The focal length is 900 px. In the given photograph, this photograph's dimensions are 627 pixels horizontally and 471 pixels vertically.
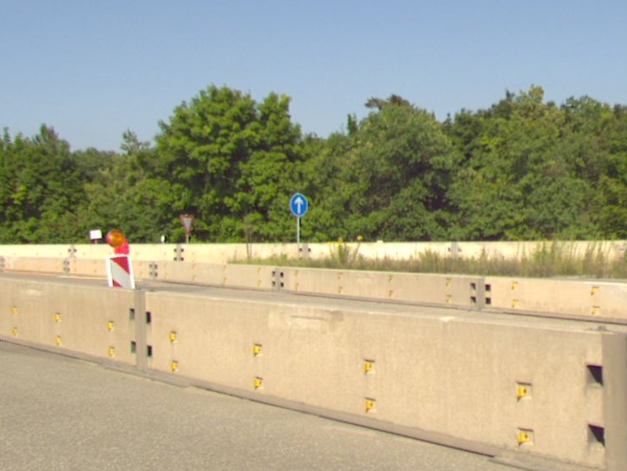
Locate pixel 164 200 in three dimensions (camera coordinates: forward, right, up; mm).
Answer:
(50850, -8143, 1867)

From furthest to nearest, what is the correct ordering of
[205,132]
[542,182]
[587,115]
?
[587,115] > [205,132] > [542,182]

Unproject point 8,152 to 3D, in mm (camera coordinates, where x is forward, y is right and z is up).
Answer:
(63760, -20658, 5553)

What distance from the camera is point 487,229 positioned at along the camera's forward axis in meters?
40.8

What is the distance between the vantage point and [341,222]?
4605 cm

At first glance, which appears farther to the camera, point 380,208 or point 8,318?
point 380,208

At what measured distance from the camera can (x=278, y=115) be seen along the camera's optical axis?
49.4m

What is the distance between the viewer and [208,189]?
50200 mm

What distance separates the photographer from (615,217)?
39286 mm

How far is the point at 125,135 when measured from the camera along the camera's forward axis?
2637 inches

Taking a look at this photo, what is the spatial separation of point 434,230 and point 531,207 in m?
4.81

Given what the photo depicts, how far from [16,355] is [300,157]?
38.3 m

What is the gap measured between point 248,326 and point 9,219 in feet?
185

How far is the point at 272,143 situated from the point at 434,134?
28.6 ft

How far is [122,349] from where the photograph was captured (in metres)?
10.0

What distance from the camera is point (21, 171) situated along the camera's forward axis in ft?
202

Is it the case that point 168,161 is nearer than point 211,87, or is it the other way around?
point 211,87

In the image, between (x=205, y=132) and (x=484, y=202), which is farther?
(x=205, y=132)

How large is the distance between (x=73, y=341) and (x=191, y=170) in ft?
126

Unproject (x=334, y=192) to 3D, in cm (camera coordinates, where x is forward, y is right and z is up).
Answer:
(5087, 130, 234)

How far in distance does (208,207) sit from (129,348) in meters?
40.1

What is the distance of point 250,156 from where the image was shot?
48201 millimetres

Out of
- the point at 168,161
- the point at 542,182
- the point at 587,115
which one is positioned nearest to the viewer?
the point at 542,182
